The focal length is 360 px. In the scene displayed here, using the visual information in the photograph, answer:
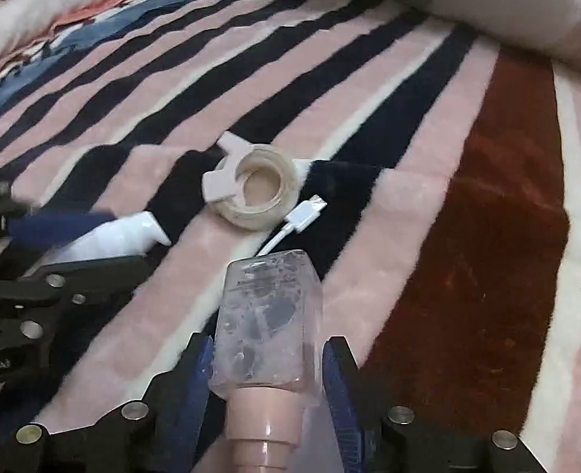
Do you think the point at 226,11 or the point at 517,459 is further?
the point at 226,11

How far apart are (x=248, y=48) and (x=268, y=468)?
320mm

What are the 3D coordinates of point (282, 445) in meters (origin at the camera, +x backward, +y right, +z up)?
(-0.092, -0.001, -0.061)

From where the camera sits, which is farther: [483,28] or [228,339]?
[483,28]

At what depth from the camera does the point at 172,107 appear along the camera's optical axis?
0.24m

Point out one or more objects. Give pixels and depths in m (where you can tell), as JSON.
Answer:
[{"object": "tape roll", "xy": [254, 186], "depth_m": 0.169}, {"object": "clear bottle", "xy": [269, 317]}]

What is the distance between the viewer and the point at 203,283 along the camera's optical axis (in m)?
0.15

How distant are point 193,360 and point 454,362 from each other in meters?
0.10

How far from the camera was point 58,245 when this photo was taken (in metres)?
0.15

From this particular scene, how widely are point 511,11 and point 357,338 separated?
16.20 inches

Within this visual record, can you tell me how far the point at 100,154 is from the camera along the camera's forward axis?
206 mm

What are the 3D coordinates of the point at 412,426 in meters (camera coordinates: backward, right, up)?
(-0.071, 0.029, -0.043)

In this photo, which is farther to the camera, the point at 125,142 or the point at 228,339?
the point at 125,142

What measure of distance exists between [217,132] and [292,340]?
0.16 metres

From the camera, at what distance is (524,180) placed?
0.19 meters

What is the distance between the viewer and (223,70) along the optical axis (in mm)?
271

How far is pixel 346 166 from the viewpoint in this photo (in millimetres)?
186

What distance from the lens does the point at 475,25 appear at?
0.35m
